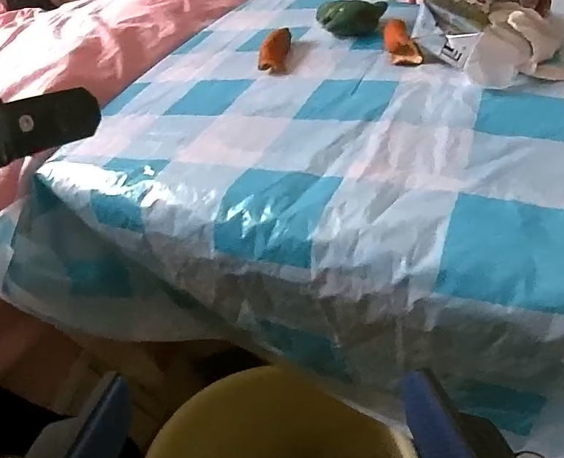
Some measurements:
[request] Is it the case that the point at (x=351, y=139) is closer to the camera than the point at (x=371, y=249)?
[reply] No
[request] Is it the case that the point at (x=428, y=414) is closer to the camera than the point at (x=92, y=311)?
[reply] Yes
[request] Is it the case that the point at (x=260, y=123) is closer to the camera than the point at (x=78, y=398)?
[reply] Yes
[request] How far off is the point at (x=378, y=19) from whoever took this picture?
[reply] 34 centimeters
[request] Estimate the true distance between the point at (x=92, y=311) and the point at (x=371, y=249).
[reply] 24 centimeters
